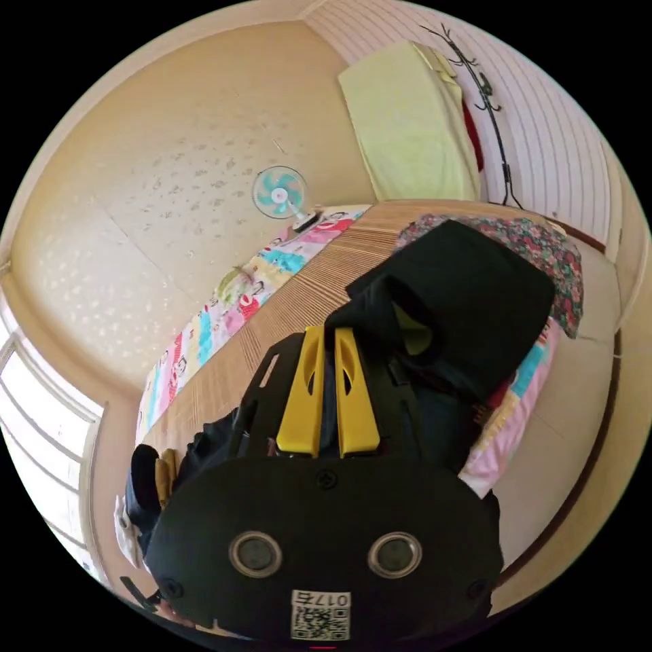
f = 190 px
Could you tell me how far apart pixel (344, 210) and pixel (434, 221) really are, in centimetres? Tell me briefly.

Measured in 3D, the distance from pixel (344, 210) to pixel (434, 221) is 74.2 centimetres.

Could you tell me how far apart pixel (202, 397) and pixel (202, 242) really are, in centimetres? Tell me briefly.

Measured in 3D, the distance from pixel (202, 397) to pixel (202, 242) is 112.5 centimetres.

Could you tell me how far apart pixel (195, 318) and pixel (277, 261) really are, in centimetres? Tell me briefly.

Measured in 3D, the distance from pixel (195, 318) to pixel (277, 261) is 84.0 centimetres.

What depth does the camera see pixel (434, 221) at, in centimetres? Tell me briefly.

Along the camera's viewing axis, pixel (434, 221) is 49.5 centimetres out.

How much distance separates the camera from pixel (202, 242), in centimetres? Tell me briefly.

Pixel (202, 242) has a depth from the camera of 115.1 centimetres.

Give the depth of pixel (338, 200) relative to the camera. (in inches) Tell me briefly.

In camera coordinates, pixel (338, 200) has a depth of 57.8 inches.

